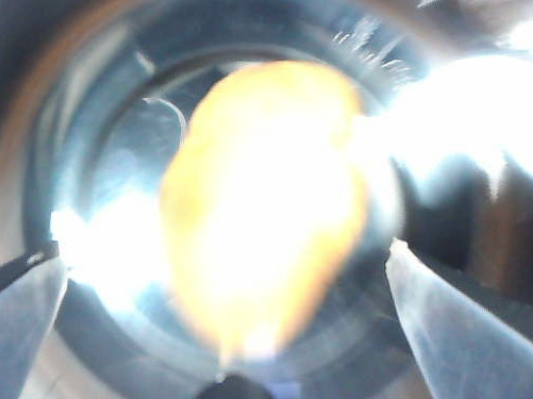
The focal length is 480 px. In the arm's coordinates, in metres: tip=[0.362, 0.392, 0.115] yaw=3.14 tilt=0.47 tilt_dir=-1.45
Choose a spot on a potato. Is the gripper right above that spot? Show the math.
Potato: at (262, 214)
Where the gripper would land: (227, 251)
Error right in the picture ~ 0.010 m
Error up in the picture ~ 0.011 m
Picture right, in the arm's axes = (cos(yaw), sin(yaw)) = (cos(3.14), sin(3.14)) = (-1.000, 0.002)
Picture up, in the arm's axes = (-sin(yaw), cos(yaw)) = (-0.002, -1.000)
Move = error right * picture right + error up * picture up = 0.010 * (-1.000, 0.002) + 0.011 * (-0.002, -1.000) = (-0.010, -0.011) m
Goal = tip + move = (0.362, 0.392) + (-0.010, -0.011) = (0.352, 0.381) m
Length of the move = sqrt((-0.010)**2 + (-0.011)**2) = 0.015 m
Lined up (within 0.02 m)? 0.015 < 0.02, so yes
